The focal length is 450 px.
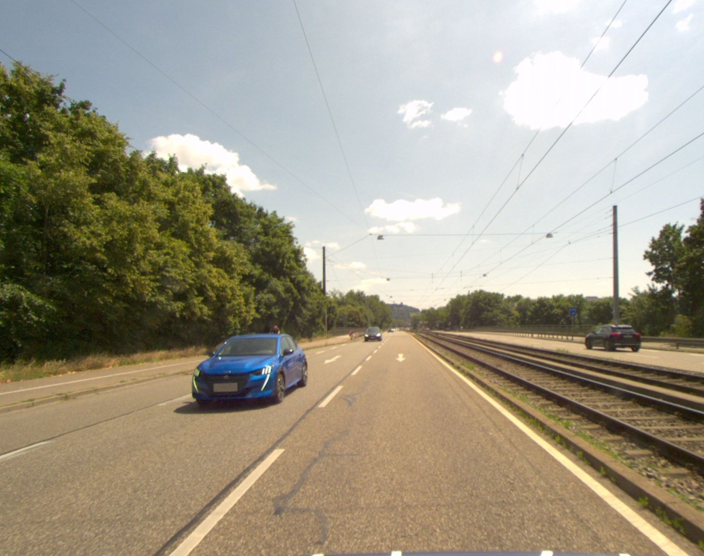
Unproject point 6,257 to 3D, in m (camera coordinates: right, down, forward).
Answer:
(-11.13, -0.52, 16.00)

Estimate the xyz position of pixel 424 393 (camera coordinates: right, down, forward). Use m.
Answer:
(1.81, 2.82, 10.47)

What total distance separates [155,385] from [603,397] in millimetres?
13214

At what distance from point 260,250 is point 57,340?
829 inches

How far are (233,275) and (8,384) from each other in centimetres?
1656

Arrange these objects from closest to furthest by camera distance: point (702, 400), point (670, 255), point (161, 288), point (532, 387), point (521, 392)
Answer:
point (702, 400)
point (521, 392)
point (532, 387)
point (161, 288)
point (670, 255)

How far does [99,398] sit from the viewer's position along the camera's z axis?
1245 cm

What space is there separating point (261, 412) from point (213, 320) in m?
18.3

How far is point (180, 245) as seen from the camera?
22.8 meters

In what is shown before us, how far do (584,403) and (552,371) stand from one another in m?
5.69

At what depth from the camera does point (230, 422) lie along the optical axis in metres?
8.18

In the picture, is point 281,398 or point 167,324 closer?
point 281,398

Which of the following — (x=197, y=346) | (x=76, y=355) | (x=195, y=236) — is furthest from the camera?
(x=195, y=236)

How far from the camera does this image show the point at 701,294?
2909cm

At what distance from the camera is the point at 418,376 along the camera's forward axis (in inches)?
549

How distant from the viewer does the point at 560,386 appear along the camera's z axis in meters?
11.0

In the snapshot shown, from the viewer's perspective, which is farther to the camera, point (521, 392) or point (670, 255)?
point (670, 255)

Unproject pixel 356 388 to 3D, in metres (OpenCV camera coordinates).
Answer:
(0.16, 2.99, 11.76)

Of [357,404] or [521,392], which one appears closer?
[357,404]

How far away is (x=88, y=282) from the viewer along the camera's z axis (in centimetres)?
1775

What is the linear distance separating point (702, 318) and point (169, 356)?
34.4 m

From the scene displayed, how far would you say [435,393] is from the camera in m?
10.4

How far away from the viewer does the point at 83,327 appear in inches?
721
